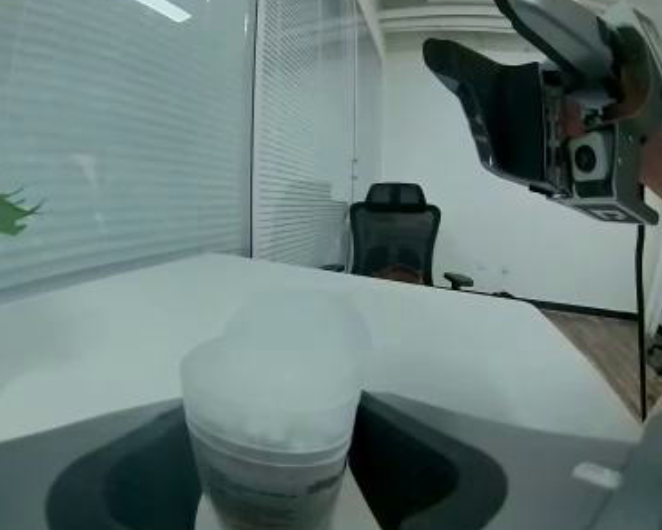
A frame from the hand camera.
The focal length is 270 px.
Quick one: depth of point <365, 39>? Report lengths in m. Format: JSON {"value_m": 1.614}
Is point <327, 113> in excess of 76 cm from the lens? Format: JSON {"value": true}
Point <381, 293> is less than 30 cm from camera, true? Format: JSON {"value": false}
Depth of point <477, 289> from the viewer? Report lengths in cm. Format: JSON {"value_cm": 265.1}
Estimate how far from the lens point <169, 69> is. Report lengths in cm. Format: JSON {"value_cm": 38.0}
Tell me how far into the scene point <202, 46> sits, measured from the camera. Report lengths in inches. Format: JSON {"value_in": 17.0}
